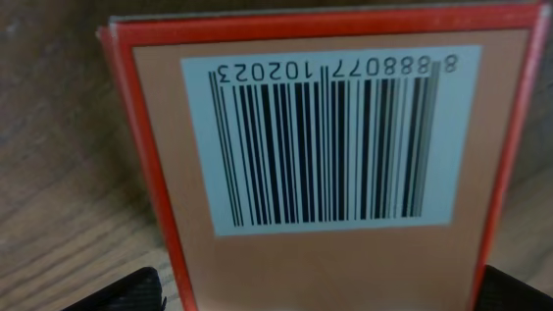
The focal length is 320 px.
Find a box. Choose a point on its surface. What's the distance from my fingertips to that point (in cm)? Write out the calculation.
Where the fingertips would meet: at (310, 292), depth ≈ 9.5 cm
Box: at (326, 122), depth ≈ 6.3 cm
Forward = object depth − fingertip depth = 6.3 − 9.5 = -3.2 cm
Right of the fingertips ≈ 0.3 cm
Down from the fingertips ≈ -4.5 cm
Straight-line distance = √(forward² + right² + down²) = √((-3.2)² + 0.3² + (-4.5)²) = 5.5 cm
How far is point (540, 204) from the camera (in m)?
0.10
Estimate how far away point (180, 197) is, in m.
0.07
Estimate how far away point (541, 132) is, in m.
0.09
